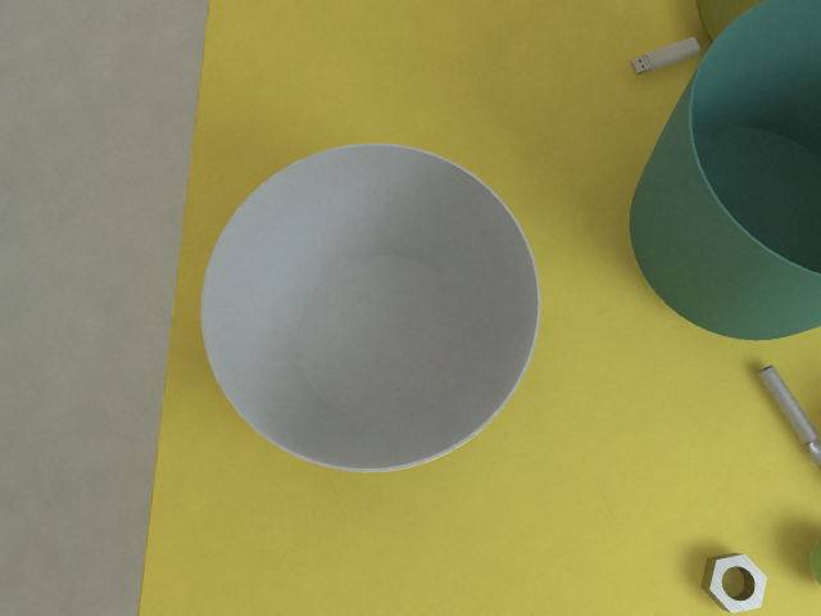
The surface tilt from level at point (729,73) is 88 deg.
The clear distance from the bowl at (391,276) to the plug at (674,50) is 7.7 in.
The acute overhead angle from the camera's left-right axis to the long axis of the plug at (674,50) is 21 deg.
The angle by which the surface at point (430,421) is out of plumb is 39 deg.
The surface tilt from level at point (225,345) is 82 deg.
